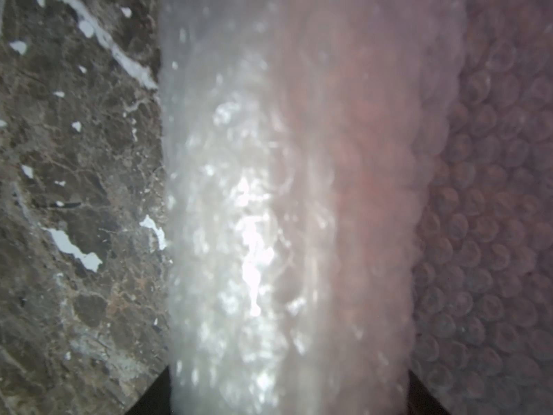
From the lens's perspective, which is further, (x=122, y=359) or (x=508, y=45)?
(x=122, y=359)

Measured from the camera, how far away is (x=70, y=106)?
0.113m

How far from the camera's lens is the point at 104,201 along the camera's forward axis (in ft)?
0.367

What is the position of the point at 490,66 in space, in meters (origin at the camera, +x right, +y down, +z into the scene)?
(0.083, -0.051, 0.089)

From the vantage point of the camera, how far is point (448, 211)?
0.094 m

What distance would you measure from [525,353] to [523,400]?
1.8cm

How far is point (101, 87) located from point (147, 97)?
0.023m

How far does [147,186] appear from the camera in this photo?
10.9 centimetres

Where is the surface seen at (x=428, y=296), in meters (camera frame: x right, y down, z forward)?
(0.063, 0.035, 0.095)

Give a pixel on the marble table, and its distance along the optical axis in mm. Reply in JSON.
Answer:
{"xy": [42, 216], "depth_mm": 116}

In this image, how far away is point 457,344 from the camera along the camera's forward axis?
9.3cm

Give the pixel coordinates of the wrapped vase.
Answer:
(276, 216)

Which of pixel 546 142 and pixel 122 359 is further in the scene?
pixel 122 359

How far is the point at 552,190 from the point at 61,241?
8.45 inches

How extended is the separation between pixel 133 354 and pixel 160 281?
3.7cm

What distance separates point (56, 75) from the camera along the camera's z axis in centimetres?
11.3

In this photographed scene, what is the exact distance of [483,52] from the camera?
0.089m

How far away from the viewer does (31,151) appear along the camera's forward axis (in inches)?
4.56
